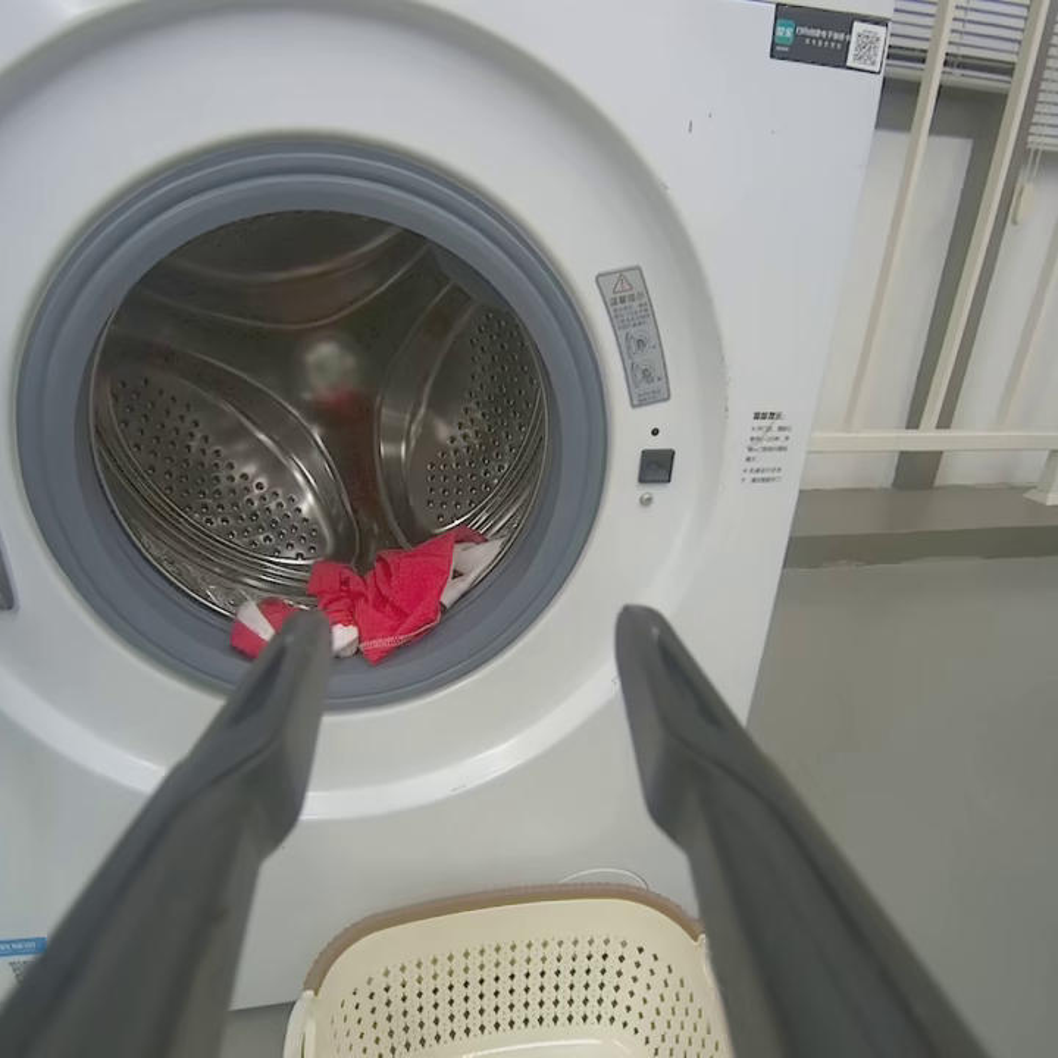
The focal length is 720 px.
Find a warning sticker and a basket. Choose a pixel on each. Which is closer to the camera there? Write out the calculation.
Warning sticker: pixel (623, 284), depth ≈ 41.4 cm
Basket: pixel (545, 972), depth ≈ 58.0 cm
Depths: 41.4 < 58.0
Closer: warning sticker
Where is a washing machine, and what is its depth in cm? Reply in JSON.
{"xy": [297, 284], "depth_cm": 71.8}
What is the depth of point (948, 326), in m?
1.585
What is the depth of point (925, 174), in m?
1.478
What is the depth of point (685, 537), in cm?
48.8
